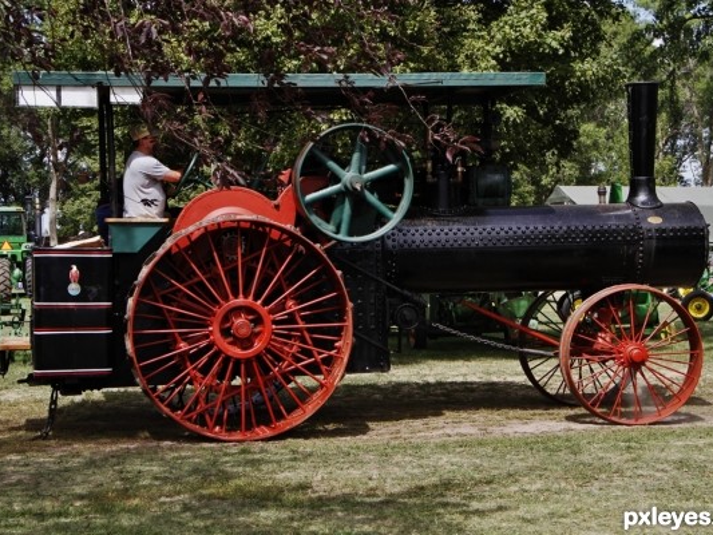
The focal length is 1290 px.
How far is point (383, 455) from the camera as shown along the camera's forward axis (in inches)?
340

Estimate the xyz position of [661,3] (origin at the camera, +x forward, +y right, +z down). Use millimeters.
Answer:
(19213, 4545, -3937)

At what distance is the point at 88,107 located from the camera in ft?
32.1

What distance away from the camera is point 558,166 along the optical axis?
20167 millimetres

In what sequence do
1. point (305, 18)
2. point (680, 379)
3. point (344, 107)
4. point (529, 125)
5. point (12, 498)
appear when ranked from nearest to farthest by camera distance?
point (305, 18), point (12, 498), point (344, 107), point (680, 379), point (529, 125)

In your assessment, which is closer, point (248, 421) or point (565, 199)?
point (248, 421)

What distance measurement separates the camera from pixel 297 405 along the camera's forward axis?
10069 mm

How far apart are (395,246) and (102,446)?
2732 mm

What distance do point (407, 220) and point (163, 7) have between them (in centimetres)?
490

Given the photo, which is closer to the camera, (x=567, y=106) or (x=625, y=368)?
(x=625, y=368)

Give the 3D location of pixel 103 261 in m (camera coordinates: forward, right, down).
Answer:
(9.50, -1.85, -0.04)

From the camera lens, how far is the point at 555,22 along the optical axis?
58.2 ft

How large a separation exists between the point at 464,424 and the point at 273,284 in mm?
2029

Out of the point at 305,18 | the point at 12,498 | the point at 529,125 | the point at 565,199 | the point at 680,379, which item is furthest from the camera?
the point at 565,199

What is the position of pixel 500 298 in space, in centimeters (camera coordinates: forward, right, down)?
(1841, 206, 45)

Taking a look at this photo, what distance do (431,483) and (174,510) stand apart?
1.56m

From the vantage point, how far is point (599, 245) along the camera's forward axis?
10.5 meters

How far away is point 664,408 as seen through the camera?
10.3 meters

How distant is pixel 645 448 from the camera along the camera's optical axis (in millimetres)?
8743

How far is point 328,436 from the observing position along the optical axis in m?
9.81

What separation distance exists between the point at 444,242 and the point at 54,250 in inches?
119

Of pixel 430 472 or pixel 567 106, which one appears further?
pixel 567 106

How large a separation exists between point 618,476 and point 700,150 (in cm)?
6065
